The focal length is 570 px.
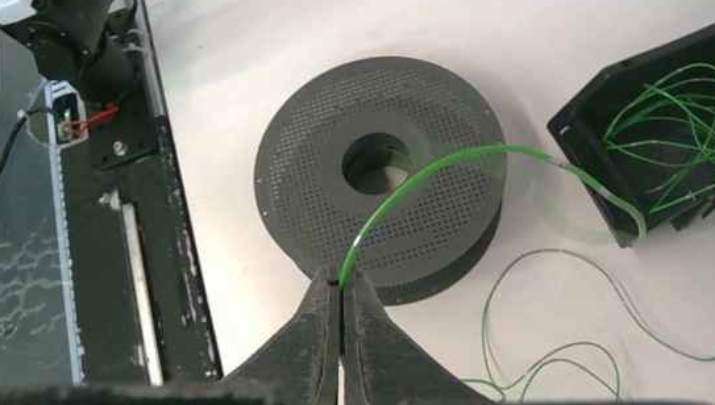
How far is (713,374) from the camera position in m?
0.403

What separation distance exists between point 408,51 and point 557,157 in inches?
7.02

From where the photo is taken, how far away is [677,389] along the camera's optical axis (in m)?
0.404

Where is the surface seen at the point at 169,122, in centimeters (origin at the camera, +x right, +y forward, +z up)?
(-19.3, 58.0, 8.1)

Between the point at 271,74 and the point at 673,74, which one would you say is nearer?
the point at 673,74

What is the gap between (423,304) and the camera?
1.506ft

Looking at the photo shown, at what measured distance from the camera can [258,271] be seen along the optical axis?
49.6 centimetres

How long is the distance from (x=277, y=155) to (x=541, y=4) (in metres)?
0.304

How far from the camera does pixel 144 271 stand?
1.684 ft

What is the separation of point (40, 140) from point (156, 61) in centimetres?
14.8

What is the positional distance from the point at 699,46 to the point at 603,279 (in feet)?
0.626

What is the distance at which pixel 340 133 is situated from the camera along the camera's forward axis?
45.9cm

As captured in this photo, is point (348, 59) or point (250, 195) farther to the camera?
point (348, 59)

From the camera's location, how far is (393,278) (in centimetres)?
40.7

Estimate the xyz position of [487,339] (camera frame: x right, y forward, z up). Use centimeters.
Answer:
(10.1, 44.0, -10.7)

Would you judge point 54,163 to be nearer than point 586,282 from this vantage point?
No

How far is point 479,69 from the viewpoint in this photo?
540 millimetres

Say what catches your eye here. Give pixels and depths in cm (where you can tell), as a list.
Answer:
- black bin (590, 125): 45.9 cm
- green cable (431, 171)
- spool (312, 165): 45.2 cm
